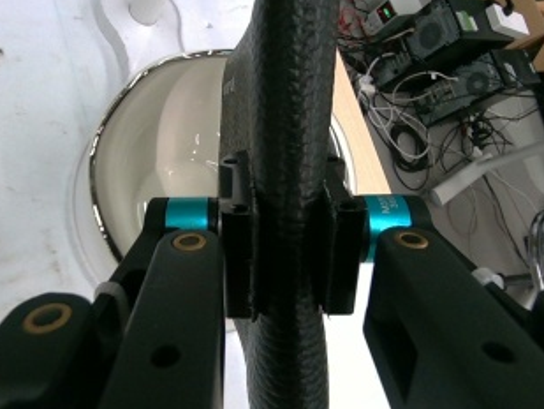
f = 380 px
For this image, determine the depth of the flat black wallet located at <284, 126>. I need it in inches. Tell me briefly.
The depth of the flat black wallet located at <284, 126> is 3.5 inches.

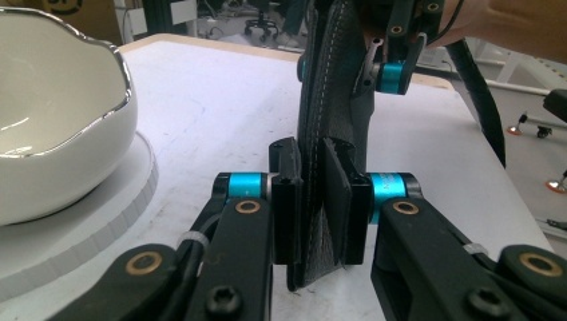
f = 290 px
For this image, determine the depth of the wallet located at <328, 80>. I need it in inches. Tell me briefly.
The depth of the wallet located at <328, 80> is 4.1 inches.

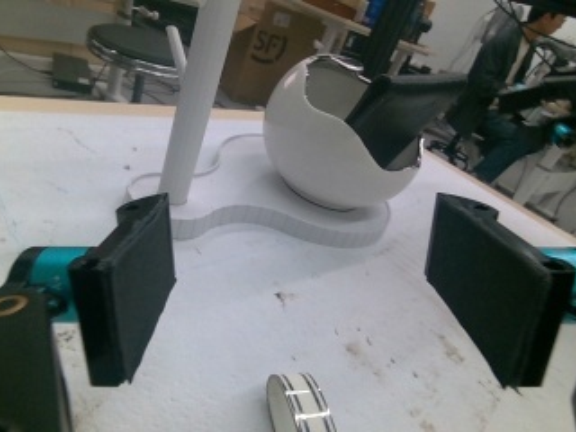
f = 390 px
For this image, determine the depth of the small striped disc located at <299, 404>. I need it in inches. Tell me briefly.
The depth of the small striped disc located at <299, 404> is 6.2 inches.

